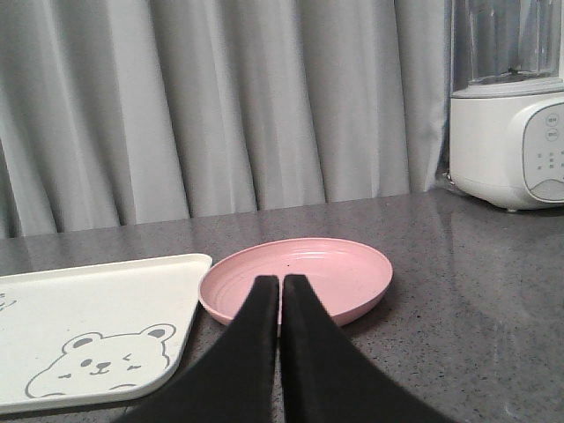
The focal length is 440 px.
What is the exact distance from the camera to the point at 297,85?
755mm

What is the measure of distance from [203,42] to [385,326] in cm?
57.4

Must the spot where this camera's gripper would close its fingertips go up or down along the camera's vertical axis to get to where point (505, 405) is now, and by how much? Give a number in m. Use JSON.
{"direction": "down", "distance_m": 0.105}

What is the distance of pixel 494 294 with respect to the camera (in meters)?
0.424

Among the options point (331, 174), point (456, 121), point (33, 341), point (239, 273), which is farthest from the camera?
point (331, 174)

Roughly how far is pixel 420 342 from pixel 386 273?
3.47 inches

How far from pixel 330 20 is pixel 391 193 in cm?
32.6

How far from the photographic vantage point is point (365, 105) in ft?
2.575

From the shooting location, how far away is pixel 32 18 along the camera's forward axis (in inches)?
29.52

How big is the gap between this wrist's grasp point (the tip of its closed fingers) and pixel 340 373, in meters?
0.049

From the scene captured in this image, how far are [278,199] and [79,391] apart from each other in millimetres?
532

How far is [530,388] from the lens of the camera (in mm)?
298

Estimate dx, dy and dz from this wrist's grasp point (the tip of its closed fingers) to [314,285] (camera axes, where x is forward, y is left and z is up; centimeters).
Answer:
(35.3, -3.4, -6.5)

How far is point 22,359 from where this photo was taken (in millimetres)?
398

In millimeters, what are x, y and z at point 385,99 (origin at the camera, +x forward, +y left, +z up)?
(770, -181, 174)

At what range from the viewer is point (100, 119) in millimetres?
791

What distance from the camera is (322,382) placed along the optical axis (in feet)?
0.228

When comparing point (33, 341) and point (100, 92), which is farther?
point (100, 92)

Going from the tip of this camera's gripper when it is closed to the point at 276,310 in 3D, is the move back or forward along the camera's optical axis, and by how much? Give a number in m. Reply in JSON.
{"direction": "back", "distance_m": 0.025}

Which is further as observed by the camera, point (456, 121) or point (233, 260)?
point (456, 121)

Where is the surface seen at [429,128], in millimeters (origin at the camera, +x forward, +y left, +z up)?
(793, -266, 127)

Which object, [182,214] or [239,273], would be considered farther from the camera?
[182,214]

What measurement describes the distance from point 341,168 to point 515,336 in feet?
1.635

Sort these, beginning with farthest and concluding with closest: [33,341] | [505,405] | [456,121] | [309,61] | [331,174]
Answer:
[331,174] > [309,61] > [456,121] > [33,341] > [505,405]

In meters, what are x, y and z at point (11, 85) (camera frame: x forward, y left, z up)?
(0.770, 0.475, 0.198)

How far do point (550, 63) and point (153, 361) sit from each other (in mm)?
640

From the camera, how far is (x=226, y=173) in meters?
0.814
